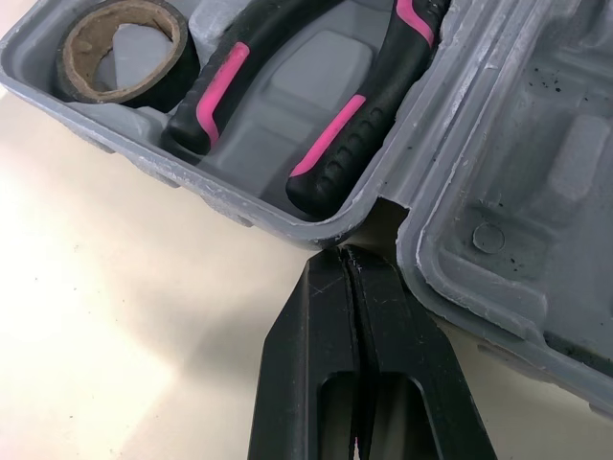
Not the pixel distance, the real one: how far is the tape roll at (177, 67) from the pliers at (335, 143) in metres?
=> 0.055
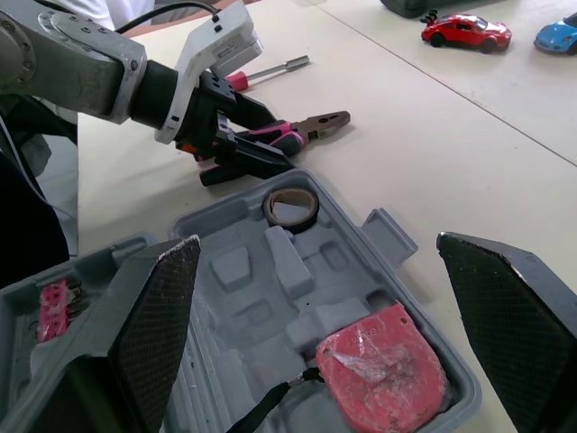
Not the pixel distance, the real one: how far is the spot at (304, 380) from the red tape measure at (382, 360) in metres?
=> 0.044
